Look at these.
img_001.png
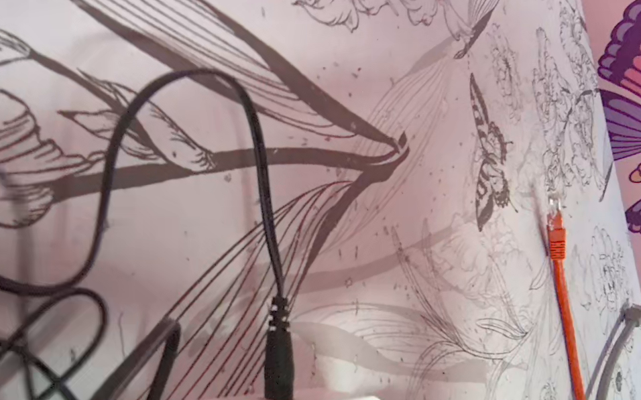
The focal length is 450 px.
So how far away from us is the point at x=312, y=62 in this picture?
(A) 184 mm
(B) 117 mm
A
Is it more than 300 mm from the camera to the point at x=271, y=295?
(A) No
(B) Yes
A
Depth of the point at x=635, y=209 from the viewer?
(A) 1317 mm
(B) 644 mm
B
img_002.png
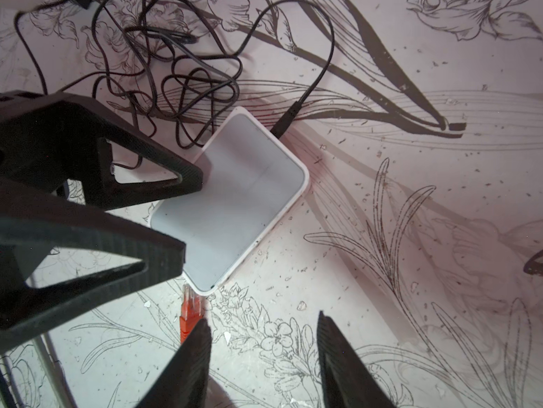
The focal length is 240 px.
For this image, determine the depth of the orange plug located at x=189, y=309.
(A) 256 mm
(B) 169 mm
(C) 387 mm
B
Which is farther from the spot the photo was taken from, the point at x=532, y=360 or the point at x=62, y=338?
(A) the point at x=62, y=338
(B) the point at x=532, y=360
A
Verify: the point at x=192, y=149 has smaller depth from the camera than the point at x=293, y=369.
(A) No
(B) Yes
A
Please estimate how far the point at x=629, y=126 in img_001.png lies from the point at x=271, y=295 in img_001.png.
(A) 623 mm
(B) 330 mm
A
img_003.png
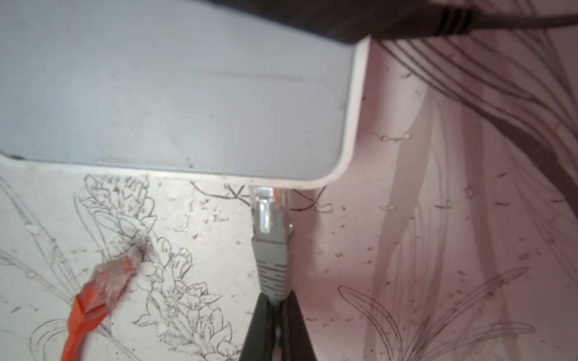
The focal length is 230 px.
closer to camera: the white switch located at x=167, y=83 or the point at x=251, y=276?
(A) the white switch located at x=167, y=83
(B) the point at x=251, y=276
A
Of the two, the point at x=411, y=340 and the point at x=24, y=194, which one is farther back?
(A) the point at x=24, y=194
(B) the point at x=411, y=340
B
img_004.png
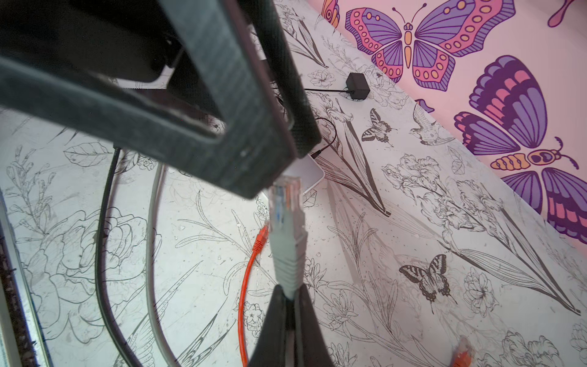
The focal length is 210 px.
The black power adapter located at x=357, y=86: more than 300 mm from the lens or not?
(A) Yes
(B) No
A
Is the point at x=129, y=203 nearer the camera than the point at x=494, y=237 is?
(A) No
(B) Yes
B
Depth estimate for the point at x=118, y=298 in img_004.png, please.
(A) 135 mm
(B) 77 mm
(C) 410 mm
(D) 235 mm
D
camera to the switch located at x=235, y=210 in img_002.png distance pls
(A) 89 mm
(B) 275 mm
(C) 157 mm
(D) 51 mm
C
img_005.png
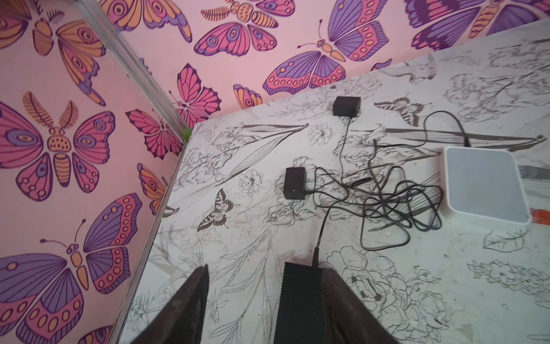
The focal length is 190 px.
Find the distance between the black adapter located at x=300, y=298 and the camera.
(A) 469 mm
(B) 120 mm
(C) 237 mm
C
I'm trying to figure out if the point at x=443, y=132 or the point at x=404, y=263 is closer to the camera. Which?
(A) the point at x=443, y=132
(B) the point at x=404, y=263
B
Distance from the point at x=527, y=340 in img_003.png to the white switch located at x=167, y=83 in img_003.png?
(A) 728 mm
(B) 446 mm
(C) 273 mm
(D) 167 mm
D
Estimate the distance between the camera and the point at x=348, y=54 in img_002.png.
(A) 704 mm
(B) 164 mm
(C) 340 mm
B
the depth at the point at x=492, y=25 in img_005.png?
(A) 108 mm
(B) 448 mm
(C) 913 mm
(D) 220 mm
B
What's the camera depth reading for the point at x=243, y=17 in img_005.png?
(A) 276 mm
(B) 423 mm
B
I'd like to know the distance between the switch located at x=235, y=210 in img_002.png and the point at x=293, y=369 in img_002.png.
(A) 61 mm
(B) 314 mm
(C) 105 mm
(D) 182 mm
C
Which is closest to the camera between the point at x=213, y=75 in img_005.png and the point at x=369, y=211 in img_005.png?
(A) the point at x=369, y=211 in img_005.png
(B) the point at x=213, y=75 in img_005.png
A
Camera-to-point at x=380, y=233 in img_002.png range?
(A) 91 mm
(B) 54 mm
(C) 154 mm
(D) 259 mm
C
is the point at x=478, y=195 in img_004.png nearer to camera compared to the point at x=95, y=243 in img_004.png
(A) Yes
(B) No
B
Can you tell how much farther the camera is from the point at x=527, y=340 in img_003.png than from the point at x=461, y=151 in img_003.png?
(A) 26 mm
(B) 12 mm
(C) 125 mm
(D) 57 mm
A
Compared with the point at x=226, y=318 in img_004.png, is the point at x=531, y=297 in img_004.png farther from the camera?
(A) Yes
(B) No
A
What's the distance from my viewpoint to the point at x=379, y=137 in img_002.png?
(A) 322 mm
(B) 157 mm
B
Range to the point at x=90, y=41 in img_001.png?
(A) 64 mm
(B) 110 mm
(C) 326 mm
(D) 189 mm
B
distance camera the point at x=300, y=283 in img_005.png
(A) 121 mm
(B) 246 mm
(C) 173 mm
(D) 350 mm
B
